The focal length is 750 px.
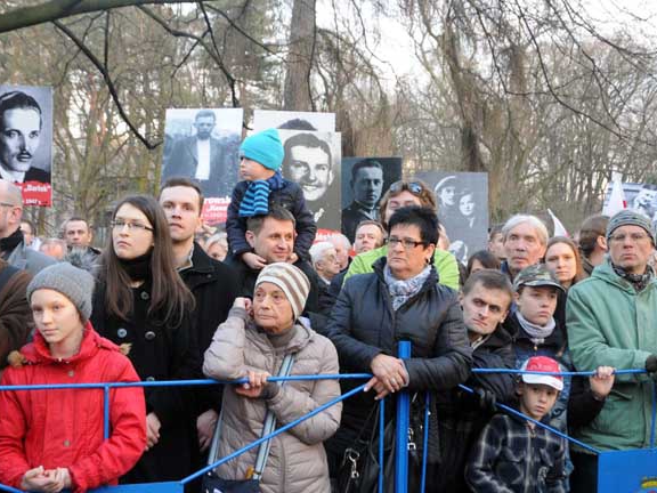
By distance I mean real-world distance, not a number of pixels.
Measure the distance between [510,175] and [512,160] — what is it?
8.46 feet

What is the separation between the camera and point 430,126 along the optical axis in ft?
65.2

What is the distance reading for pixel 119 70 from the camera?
14.1 metres

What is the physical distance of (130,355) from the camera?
3327mm

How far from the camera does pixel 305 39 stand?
8295 millimetres

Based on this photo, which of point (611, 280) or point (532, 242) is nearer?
point (611, 280)

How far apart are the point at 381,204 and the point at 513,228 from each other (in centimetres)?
100

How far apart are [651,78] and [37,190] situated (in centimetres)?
663

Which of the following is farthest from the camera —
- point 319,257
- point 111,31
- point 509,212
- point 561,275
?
point 509,212

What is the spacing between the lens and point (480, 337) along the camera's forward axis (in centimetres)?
372

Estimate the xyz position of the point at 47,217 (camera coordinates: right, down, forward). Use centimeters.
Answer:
(-954, -99, 2535)

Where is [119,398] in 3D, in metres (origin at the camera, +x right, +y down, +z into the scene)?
(-0.80, 0.58, 2.84)

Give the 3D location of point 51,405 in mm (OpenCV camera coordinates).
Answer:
(-1034, 595, 2791)

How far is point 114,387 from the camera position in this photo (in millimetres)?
2851

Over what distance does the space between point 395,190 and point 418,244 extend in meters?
1.06

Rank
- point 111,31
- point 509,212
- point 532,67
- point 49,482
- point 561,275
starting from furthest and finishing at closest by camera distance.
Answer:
point 509,212 > point 111,31 > point 532,67 > point 561,275 > point 49,482

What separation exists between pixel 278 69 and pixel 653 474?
273 inches

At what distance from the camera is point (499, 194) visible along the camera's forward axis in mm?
13183

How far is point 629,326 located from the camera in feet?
12.7

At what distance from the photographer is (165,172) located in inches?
351

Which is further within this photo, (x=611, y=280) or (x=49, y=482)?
(x=611, y=280)

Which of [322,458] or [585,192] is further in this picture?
[585,192]

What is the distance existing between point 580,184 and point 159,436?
29372 mm
